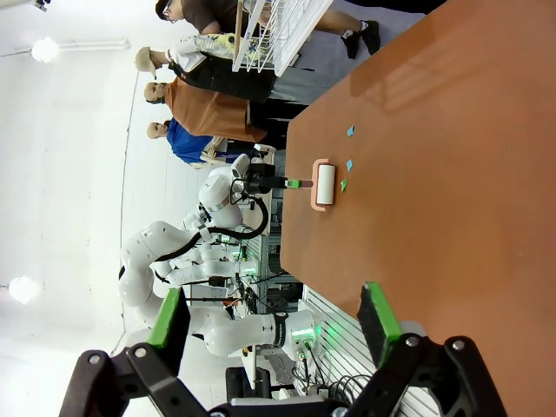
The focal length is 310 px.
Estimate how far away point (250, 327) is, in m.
1.010
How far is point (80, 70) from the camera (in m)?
2.994
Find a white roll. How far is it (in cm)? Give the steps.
Pixel: (327, 171)
Edges: (324, 204), (327, 164)
Size in the image = √((327 − 324)² + (204 − 164)²) = 40 px
Actual size ≈ 10.8 cm
Distance = focal length × actual size ÷ size in the image = 310 × 10.8 ÷ 40 = 83.7 cm
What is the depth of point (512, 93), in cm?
31.2
